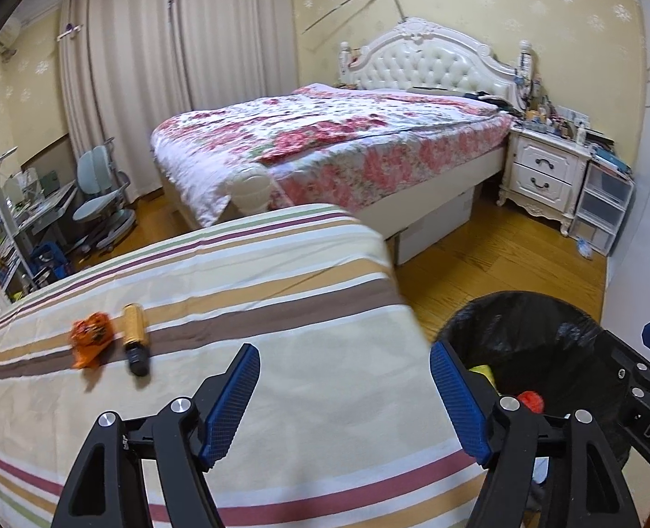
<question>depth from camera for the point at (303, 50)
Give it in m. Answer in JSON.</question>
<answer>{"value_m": 2.616}</answer>
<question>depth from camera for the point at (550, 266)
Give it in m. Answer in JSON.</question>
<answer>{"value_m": 1.101}</answer>
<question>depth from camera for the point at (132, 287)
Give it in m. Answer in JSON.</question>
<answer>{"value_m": 0.274}</answer>
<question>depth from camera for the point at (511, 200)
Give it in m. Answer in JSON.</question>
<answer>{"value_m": 1.615}</answer>
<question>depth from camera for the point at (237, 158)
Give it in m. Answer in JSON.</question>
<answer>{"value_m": 0.618}</answer>
